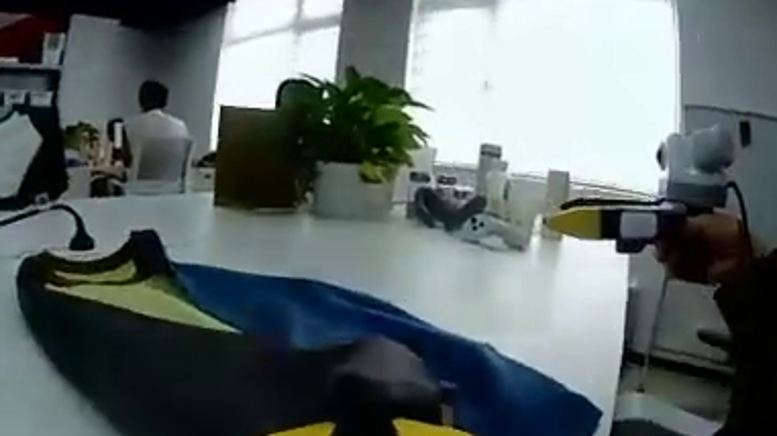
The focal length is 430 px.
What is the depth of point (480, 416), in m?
0.207
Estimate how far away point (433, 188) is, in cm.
107.1
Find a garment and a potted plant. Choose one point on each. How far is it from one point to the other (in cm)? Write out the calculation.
Garment: pixel (176, 339), depth ~ 25.6 cm
Potted plant: pixel (351, 125), depth ~ 97.8 cm
Offset in the image plane ~ 33.0 cm
Depth offset = 97.8 - 25.6 = 72.2 cm
Straight-line distance = sqrt(offset in the image plane**2 + depth offset**2) = sqrt(33.0**2 + 72.2**2) = 79.4 cm
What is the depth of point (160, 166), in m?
2.487
